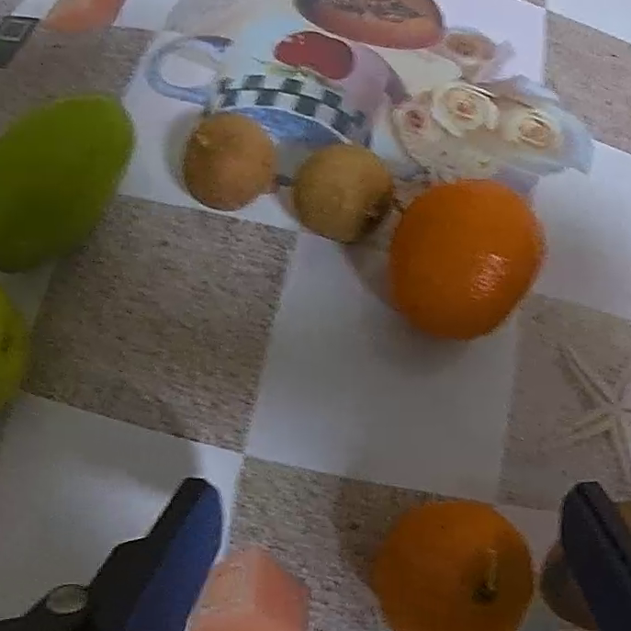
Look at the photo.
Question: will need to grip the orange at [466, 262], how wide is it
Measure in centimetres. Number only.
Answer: 3.4

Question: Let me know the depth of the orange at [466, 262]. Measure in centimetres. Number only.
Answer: 12.3

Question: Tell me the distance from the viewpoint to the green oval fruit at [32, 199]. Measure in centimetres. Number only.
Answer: 11.3

